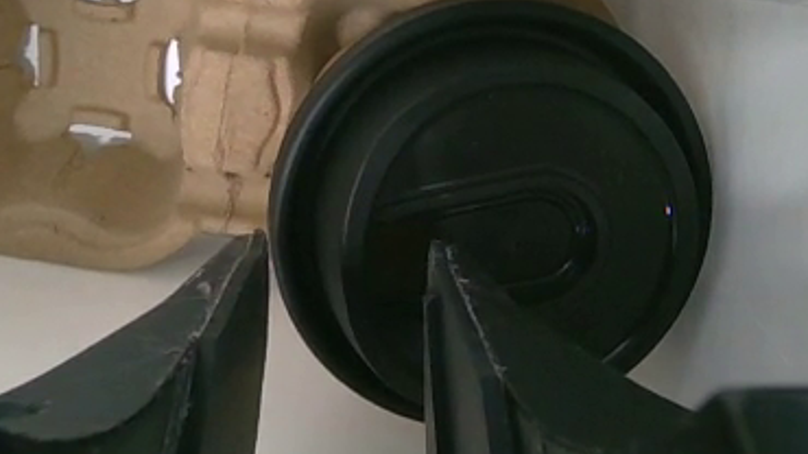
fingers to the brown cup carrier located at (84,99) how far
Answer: 169 millimeters
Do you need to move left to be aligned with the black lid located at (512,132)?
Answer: No
